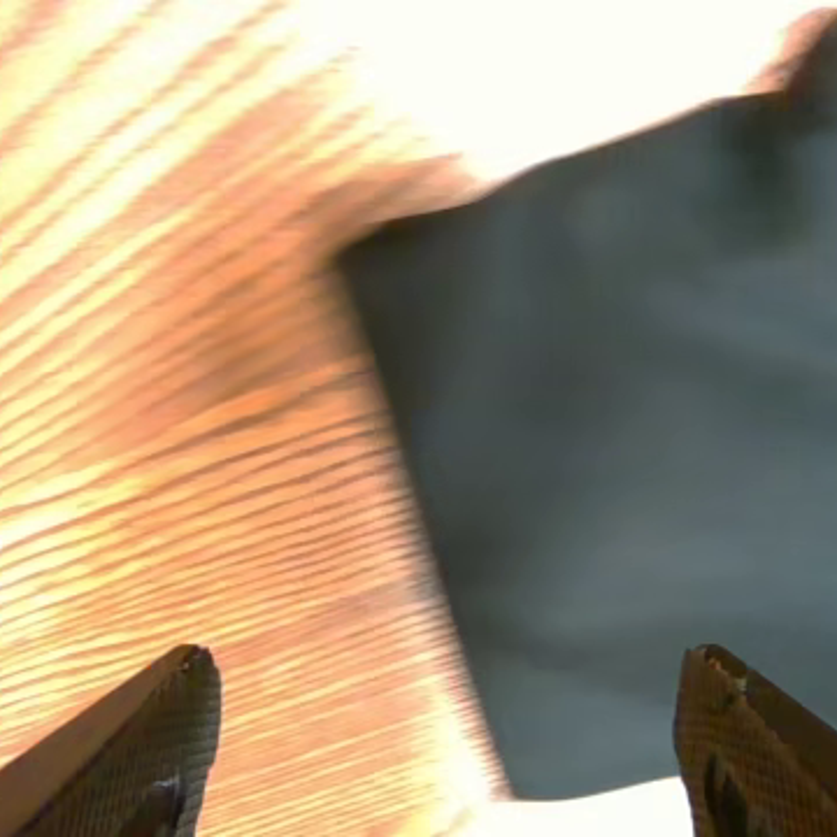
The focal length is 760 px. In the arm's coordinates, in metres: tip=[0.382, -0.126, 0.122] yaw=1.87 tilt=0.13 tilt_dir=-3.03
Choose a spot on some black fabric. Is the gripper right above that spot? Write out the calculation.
Black fabric: pixel (766, 347)
Where the gripper would land: (437, 393)
Gap right in the image ≈ 0.094 m
Gap up in the image ≈ 0.014 m
Image right, in the arm's axes = (cos(yaw), sin(yaw)) = (cos(1.87), sin(1.87)) = (-0.295, 0.956)
Image up, in the arm's axes = (-sin(yaw), cos(yaw)) = (-0.956, -0.295)
Move = gap right × image right + gap up × image up = 0.094 × (-0.295, 0.956) + 0.014 × (-0.956, -0.295) = (-0.041, 0.086) m
Goal = tip + move = (0.382, -0.126) + (-0.041, 0.086) = (0.341, -0.040) m
Distance to move = √((-0.041)² + 0.086²) = 0.095 m
Lined up (within 0.02 m)? 0.095 ≥ 0.02, so no
